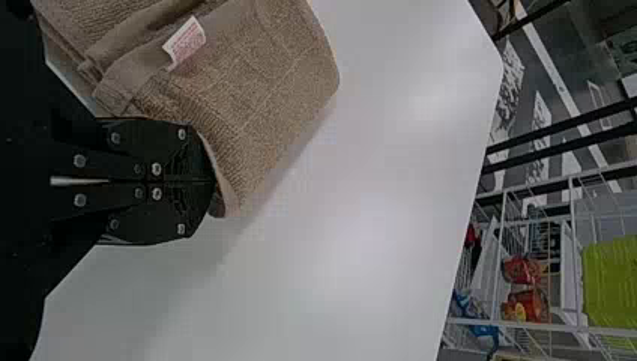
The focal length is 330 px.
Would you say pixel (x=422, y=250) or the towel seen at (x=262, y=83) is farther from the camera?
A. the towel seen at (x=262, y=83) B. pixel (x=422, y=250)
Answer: B. pixel (x=422, y=250)
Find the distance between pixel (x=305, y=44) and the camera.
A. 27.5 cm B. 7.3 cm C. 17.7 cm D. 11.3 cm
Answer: A. 27.5 cm
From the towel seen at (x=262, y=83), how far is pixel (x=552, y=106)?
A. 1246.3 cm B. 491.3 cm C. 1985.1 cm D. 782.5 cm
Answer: B. 491.3 cm
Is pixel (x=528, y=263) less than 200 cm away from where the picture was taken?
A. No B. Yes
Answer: B. Yes
